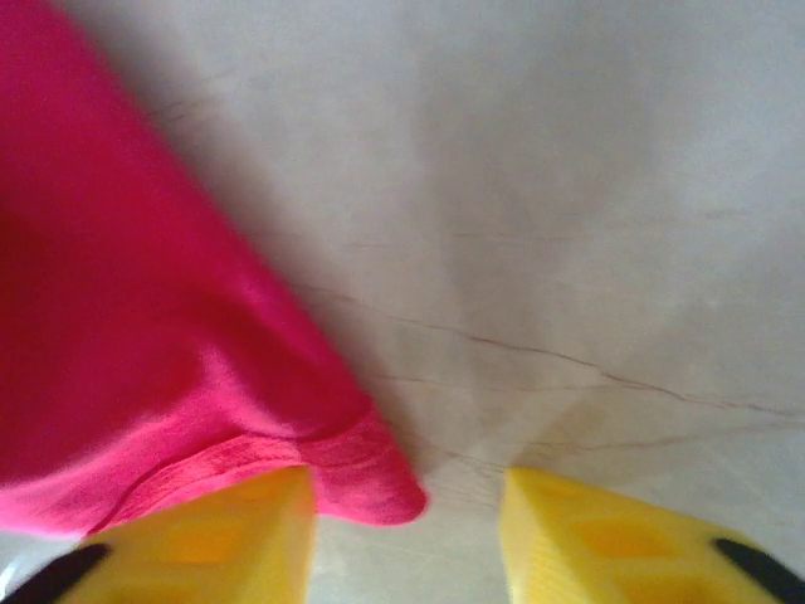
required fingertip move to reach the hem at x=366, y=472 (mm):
left by 7, then up by 8, then back by 3
